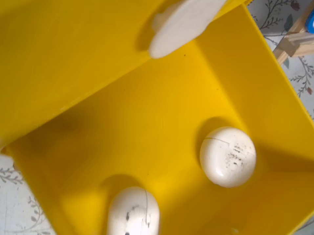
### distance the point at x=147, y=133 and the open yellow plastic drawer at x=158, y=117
0.7 inches.

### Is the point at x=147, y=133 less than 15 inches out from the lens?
Yes.

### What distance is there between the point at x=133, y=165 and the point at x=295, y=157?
5.2 inches.

